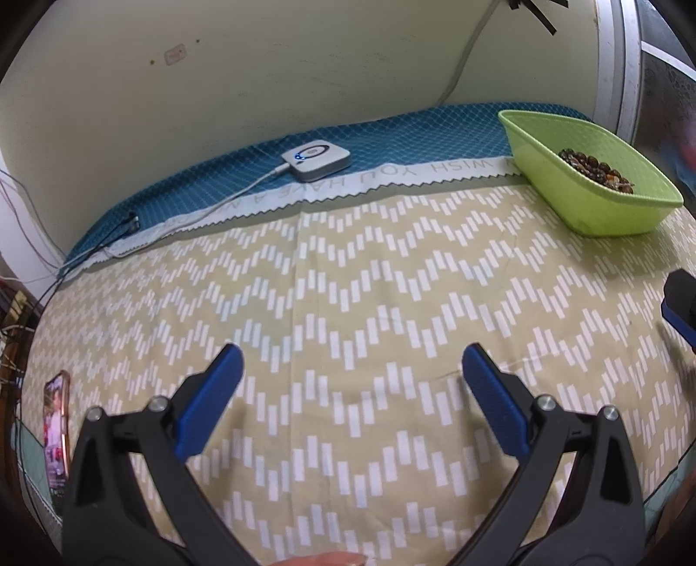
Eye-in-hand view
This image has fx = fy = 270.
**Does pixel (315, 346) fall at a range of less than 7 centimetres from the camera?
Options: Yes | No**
No

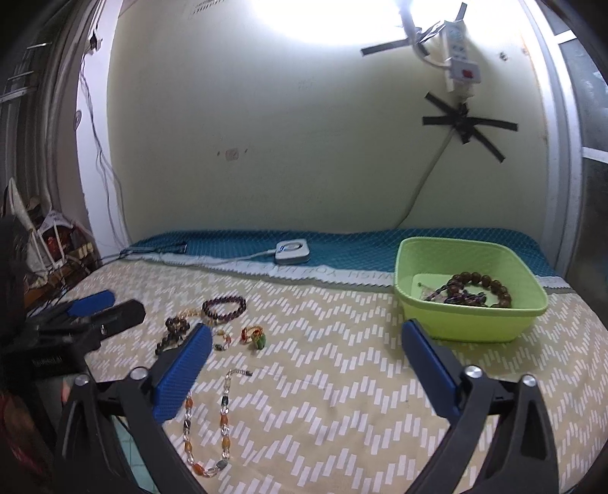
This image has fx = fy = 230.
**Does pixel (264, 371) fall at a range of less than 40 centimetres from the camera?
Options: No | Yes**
Yes

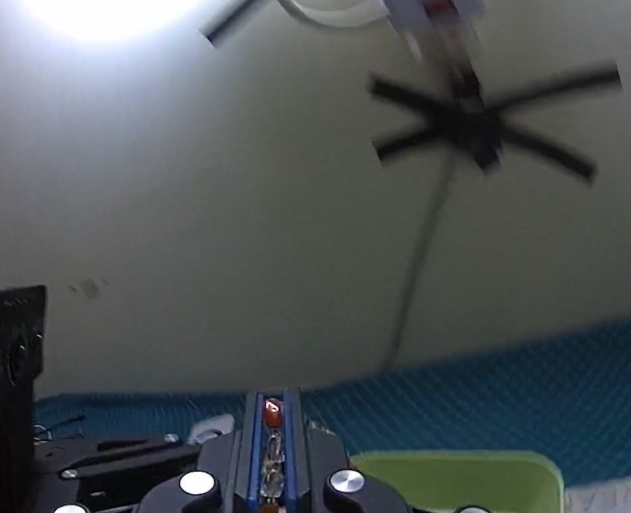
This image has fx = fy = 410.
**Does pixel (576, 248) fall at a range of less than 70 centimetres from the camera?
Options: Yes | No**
Yes

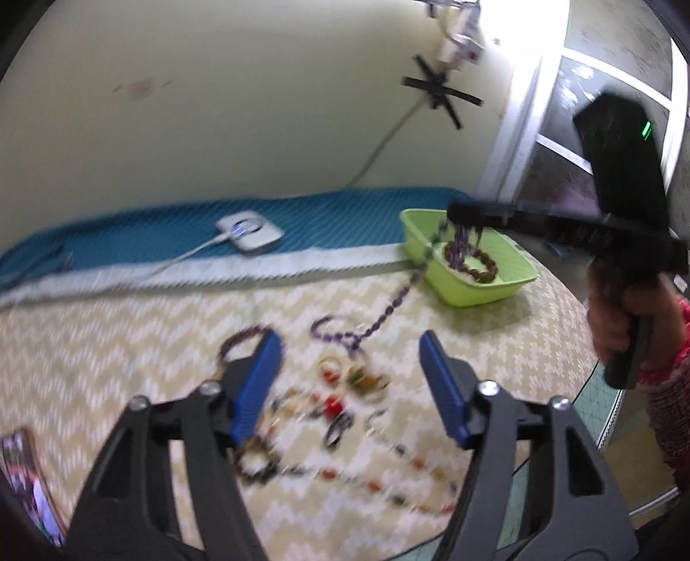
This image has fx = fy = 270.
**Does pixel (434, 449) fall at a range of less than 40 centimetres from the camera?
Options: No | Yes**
Yes

